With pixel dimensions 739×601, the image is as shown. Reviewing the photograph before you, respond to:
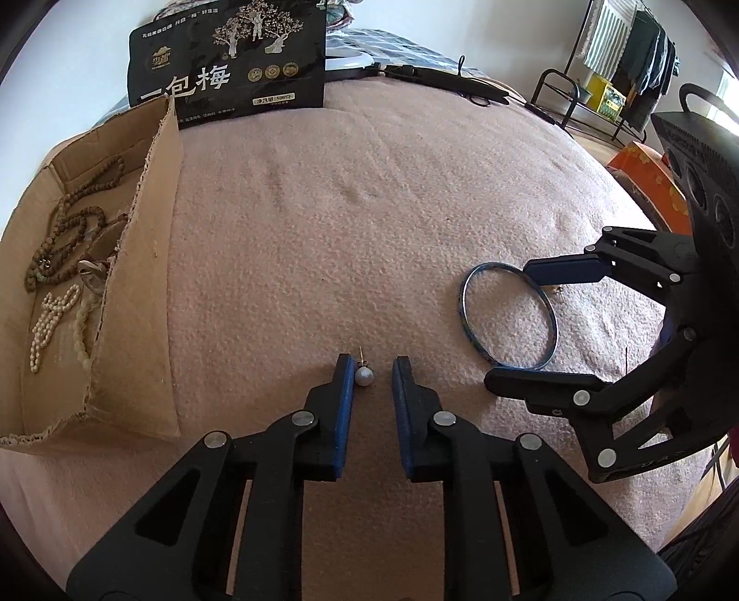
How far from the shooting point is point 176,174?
0.172 meters

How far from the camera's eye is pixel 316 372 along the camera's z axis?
120 mm

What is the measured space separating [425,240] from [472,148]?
153 mm

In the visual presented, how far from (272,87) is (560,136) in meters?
0.445

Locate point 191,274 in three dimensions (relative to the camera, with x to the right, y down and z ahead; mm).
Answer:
(-101, -10, 138)

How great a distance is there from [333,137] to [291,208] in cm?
10.2

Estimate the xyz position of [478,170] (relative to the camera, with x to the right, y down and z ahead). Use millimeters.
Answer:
(95, -107, 223)

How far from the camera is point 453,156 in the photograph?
230 millimetres

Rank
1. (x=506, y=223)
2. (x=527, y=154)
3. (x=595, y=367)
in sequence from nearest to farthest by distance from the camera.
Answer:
(x=595, y=367) < (x=506, y=223) < (x=527, y=154)

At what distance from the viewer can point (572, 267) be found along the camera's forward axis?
0.454 feet

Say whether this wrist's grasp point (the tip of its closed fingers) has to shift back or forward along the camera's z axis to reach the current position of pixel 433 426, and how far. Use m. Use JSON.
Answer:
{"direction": "back", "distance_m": 0.055}

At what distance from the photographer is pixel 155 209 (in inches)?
4.49

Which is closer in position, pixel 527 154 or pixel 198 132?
pixel 198 132

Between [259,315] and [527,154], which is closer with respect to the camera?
[259,315]

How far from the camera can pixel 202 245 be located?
149mm

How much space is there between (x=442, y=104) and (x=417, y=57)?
480mm

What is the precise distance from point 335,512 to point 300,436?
0.053 meters

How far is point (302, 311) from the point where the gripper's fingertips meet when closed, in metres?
0.042

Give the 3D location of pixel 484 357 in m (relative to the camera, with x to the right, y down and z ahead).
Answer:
(0.057, 0.033, 0.132)

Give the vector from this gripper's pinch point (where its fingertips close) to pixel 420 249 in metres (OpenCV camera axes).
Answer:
(0.029, -0.059, 0.033)

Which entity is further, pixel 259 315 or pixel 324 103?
pixel 324 103

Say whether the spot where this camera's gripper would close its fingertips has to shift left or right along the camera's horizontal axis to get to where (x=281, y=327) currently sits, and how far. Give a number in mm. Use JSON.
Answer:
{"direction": "left", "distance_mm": 42}

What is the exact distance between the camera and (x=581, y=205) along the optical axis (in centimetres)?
22.9

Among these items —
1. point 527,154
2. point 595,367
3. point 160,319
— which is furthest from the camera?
point 527,154

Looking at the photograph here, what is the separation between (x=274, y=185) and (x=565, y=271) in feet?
0.654

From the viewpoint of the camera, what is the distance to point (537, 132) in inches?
12.88

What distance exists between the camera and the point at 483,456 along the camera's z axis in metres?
0.062
